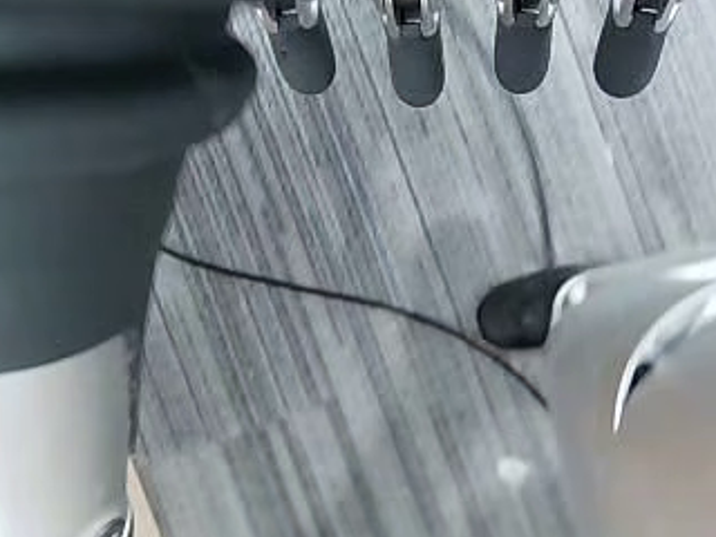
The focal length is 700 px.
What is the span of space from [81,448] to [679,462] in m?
0.135

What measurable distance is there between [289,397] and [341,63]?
320 millimetres

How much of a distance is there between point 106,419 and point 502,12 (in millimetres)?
143

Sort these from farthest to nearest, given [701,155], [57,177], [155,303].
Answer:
[155,303] → [701,155] → [57,177]

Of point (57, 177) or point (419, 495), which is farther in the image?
point (419, 495)

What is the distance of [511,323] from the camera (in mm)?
611

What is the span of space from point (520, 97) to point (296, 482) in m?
0.417

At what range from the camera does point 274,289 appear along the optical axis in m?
0.681

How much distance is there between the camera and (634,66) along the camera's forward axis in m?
0.166

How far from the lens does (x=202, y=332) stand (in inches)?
27.44

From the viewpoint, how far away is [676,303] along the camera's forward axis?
19.2 centimetres

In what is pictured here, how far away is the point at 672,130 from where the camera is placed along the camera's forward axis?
1.987 feet

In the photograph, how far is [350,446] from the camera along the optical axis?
675 mm

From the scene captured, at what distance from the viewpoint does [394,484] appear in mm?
668

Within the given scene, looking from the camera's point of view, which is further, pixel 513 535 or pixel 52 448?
pixel 513 535

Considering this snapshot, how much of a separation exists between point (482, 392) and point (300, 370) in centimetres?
17.2

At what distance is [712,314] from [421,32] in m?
0.097

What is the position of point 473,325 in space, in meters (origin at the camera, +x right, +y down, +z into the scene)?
(0.104, 0.052, 0.647)

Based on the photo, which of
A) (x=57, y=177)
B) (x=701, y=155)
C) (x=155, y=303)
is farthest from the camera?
(x=155, y=303)

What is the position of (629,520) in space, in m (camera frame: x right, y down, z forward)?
(0.065, 0.060, 0.170)

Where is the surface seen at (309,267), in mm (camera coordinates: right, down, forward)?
(-47, -2, 673)

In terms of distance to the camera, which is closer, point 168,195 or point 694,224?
point 168,195

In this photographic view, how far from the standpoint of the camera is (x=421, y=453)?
66.1 cm
